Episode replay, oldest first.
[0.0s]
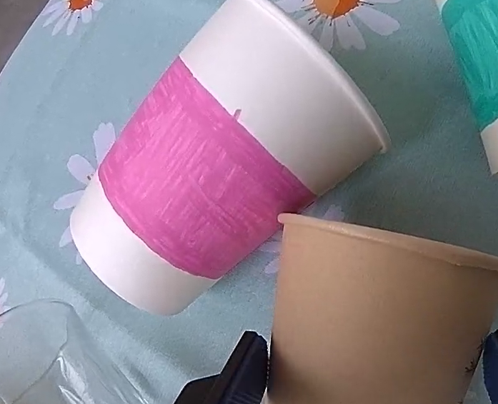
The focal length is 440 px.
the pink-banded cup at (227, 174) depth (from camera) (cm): 11.2
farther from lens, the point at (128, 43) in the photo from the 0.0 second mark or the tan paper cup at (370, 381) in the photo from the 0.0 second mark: point at (128, 43) in the photo from the 0.0 second mark
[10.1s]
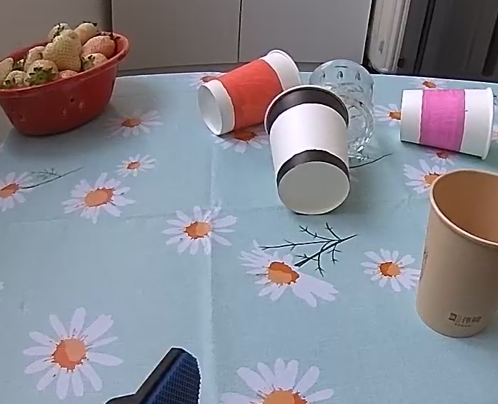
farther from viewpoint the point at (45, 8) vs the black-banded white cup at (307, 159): point at (45, 8)
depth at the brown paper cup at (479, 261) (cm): 19.7
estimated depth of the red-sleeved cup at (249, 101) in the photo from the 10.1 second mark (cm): 42.8
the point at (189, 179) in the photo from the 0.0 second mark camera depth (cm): 11.6
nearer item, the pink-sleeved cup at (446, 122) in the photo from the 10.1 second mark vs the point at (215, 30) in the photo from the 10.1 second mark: pink-sleeved cup at (446, 122) in the photo from the 10.1 second mark
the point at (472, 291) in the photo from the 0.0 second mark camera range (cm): 8.8
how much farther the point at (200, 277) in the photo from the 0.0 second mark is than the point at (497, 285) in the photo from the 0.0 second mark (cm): 3.5
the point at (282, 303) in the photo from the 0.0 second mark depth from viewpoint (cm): 10.9
